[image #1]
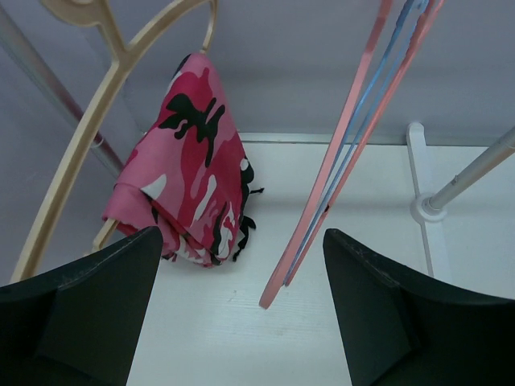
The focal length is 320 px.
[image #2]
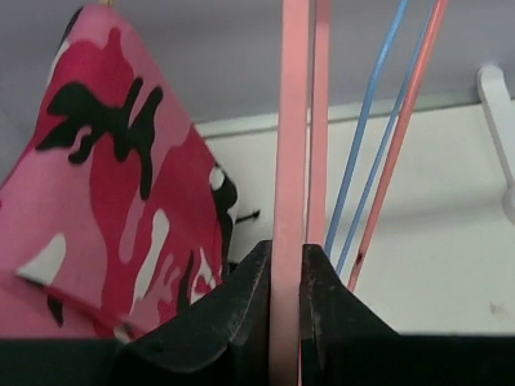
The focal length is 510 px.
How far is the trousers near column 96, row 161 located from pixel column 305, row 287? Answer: Just about 264 mm.
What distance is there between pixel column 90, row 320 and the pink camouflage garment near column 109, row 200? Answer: ~79 mm
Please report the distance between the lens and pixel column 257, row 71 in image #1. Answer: I'd say 539 mm.
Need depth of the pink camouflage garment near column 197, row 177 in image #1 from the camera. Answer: I'd estimate 399 mm.
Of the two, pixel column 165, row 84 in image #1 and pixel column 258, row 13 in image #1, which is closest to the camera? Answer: It's pixel column 258, row 13 in image #1.
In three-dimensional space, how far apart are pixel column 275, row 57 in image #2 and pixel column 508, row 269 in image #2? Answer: ~355 mm
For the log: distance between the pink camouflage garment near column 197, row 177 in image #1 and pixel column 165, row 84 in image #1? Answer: They're about 258 mm apart.
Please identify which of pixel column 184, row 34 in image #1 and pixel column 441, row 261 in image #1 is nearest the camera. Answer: Pixel column 184, row 34 in image #1 is the nearer one.
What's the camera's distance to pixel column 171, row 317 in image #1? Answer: 546 mm, roughly.
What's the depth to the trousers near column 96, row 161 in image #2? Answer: Estimated at 341 mm.
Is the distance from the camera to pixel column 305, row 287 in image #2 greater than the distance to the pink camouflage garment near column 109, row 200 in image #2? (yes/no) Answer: no
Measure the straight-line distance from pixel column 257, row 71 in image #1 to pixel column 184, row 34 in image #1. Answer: About 135 mm, straight-line.
